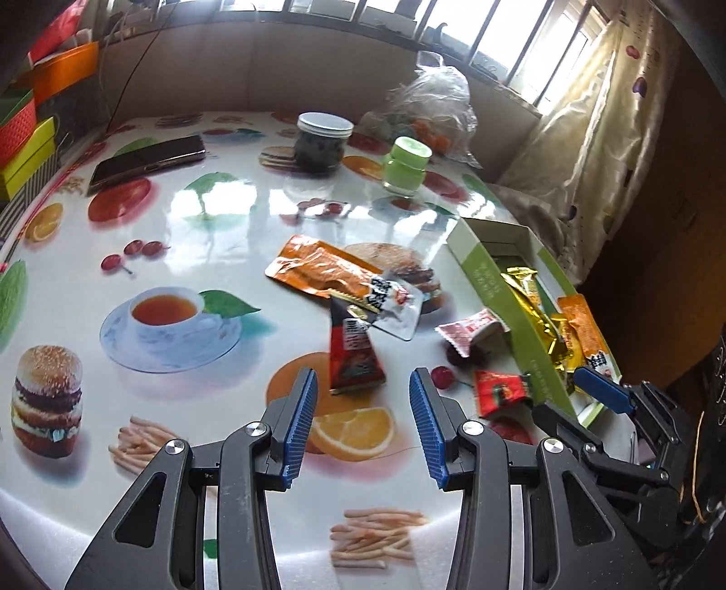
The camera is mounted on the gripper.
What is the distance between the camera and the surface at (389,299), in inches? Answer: around 8.5 in
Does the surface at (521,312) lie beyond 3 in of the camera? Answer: yes
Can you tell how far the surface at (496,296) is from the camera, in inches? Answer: around 9.4 in
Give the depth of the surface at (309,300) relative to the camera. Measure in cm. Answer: around 20.0 cm
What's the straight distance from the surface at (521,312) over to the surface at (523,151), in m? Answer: around 0.668 m
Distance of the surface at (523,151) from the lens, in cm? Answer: around 60.2 cm
